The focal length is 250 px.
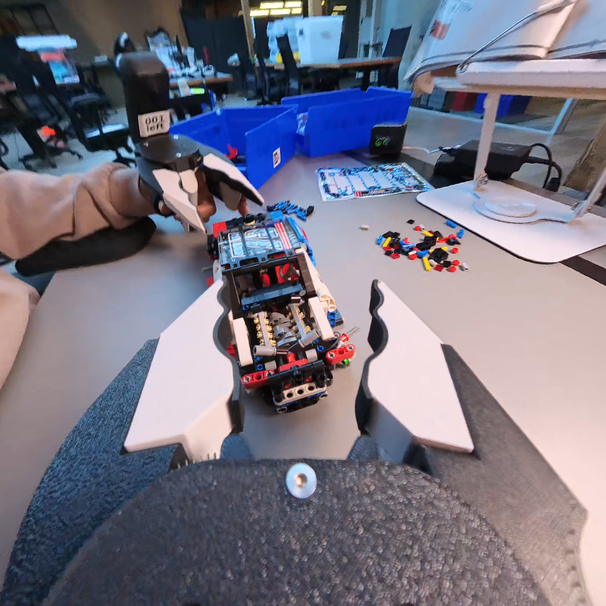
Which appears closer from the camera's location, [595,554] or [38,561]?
[38,561]

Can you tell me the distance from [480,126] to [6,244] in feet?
15.413

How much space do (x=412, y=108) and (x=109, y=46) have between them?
19.270ft

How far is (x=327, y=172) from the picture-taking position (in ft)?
1.812

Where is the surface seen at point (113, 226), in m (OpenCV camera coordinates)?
(-0.286, -0.115, 0.384)

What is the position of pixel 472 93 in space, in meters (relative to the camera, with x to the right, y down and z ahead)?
(2.655, -3.272, 3.972)

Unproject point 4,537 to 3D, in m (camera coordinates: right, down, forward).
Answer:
(-0.177, 0.139, 0.151)

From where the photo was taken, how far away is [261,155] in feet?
1.611

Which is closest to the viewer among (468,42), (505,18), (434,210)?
(505,18)

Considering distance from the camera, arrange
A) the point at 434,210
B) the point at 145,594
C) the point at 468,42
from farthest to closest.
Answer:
1. the point at 434,210
2. the point at 468,42
3. the point at 145,594

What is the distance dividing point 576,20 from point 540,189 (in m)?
0.250

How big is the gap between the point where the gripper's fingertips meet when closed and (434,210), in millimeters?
346

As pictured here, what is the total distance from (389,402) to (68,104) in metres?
3.707

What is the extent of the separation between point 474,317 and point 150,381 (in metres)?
0.267

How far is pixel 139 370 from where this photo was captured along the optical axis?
0.078 meters

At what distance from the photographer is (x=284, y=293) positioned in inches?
8.20

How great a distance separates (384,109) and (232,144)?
0.402m

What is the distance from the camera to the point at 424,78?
1.263 ft

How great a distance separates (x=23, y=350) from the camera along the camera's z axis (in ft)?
0.837

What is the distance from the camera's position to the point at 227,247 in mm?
233

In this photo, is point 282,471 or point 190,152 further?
point 190,152

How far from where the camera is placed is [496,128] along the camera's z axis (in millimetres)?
3280

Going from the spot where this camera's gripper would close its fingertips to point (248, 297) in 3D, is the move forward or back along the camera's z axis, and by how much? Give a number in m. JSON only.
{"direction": "forward", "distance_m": 0.059}

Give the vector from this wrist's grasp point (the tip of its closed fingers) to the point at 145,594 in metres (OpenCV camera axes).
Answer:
(-0.023, 0.057, -0.115)

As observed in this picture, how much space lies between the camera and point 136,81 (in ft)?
0.844

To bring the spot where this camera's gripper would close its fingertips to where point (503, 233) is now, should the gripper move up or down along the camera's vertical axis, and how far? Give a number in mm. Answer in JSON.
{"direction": "up", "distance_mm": 77}

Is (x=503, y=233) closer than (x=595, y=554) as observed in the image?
No
